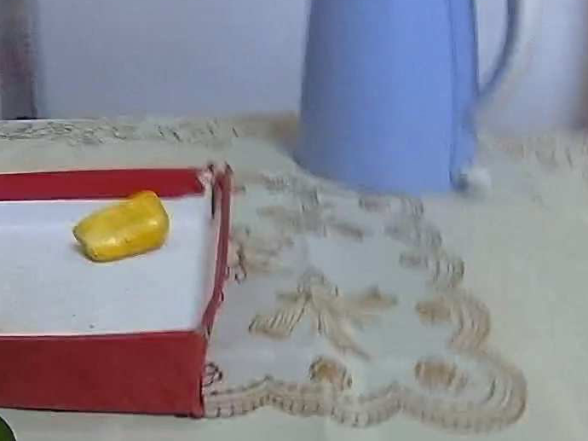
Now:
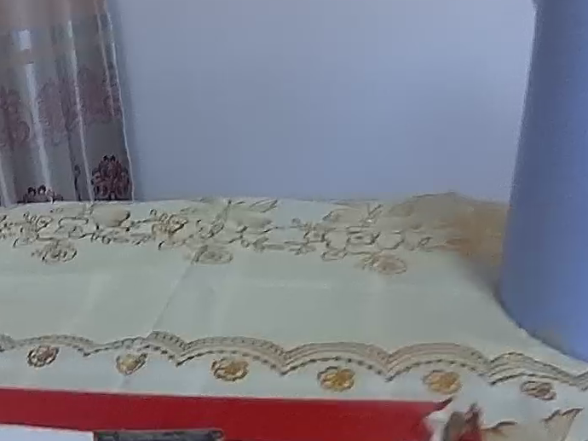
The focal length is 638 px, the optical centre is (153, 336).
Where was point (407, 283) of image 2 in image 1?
[229, 152]
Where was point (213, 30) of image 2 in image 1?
[116, 3]
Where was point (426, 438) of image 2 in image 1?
[200, 191]
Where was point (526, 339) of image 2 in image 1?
[309, 176]
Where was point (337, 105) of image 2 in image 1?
[222, 67]
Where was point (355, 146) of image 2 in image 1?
[237, 102]
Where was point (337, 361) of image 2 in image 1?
hidden
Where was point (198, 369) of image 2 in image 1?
hidden
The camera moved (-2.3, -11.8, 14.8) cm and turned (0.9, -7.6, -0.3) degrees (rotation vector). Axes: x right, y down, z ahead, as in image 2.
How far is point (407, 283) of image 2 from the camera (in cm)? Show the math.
In image 1: (229, 152)
Lens distortion: too large to triangulate
Depth ~ 38.2 cm
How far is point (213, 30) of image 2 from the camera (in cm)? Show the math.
In image 1: (116, 3)
Lens distortion: too large to triangulate
Depth ~ 109.1 cm
